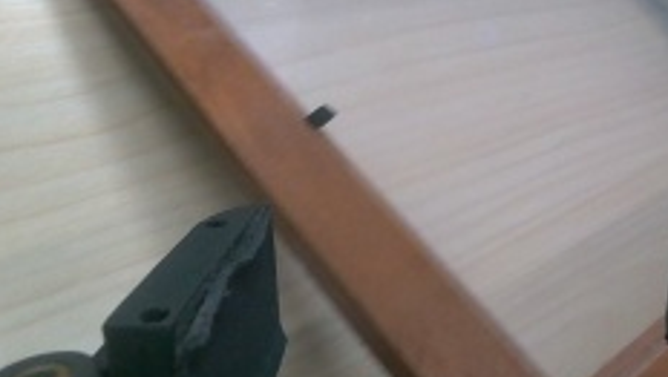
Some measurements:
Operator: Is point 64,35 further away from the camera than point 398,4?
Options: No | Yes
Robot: No
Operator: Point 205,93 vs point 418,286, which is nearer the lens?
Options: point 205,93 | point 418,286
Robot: point 418,286
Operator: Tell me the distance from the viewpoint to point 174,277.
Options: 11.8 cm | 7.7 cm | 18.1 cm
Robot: 7.7 cm
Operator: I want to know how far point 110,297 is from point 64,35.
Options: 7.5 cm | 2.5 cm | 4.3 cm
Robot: 7.5 cm
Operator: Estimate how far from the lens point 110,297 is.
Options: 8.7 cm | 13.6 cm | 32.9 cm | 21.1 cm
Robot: 13.6 cm
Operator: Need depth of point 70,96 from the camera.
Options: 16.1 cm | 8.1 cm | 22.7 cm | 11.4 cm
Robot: 16.1 cm
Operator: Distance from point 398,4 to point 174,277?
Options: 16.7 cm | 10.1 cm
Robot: 16.7 cm
